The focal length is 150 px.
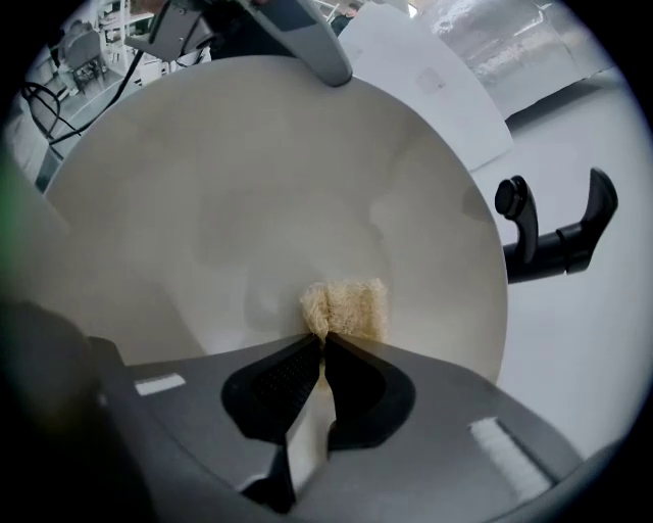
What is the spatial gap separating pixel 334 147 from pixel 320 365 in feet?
0.532

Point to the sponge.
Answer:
(346,305)

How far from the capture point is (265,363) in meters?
0.062

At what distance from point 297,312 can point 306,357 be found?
0.030m

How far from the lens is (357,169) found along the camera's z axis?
0.326 ft

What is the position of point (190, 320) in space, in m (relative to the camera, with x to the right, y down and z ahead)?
(-0.099, 0.046, 0.087)

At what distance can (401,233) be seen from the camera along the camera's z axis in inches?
4.14

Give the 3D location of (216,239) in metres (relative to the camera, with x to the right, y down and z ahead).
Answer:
(-0.071, -0.012, 0.089)

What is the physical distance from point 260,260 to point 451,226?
144 mm

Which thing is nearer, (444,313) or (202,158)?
(202,158)

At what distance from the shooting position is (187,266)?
86 millimetres

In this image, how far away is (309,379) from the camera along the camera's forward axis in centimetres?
9.3

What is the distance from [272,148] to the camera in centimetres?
9.1

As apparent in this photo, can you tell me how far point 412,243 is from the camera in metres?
0.106

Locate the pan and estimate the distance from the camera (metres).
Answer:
(246, 185), 0.090 metres

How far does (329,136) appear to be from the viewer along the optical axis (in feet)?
0.314

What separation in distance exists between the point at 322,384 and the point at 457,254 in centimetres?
15.4
